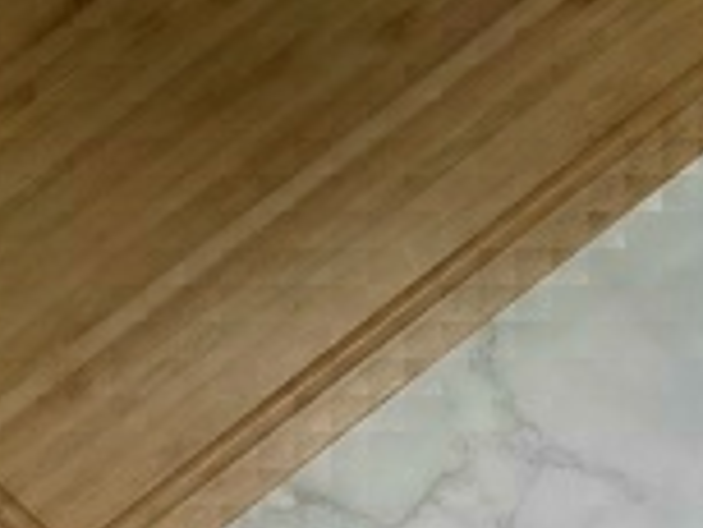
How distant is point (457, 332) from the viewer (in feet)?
1.556

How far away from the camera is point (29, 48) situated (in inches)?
18.23

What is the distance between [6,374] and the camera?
46.1cm

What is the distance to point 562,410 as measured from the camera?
0.481 meters

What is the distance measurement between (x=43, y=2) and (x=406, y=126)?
127 mm

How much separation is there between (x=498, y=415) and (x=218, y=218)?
115mm

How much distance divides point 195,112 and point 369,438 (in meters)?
0.124

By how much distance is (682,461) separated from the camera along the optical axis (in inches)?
18.97

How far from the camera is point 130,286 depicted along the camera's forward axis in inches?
18.24

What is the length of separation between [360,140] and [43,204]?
0.107 metres

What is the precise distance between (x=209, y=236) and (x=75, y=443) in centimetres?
8.1

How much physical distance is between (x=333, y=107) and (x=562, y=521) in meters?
0.157

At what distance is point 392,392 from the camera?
0.473 m

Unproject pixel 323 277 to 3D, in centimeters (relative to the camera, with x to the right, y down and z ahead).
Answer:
(-0.9, 0.5, 46.7)

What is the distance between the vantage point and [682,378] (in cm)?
48.3

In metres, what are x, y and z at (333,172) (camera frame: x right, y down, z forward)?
(-0.006, -0.030, 0.466)

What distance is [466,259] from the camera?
0.471 meters

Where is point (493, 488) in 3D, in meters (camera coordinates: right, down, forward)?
(0.047, 0.075, 0.479)
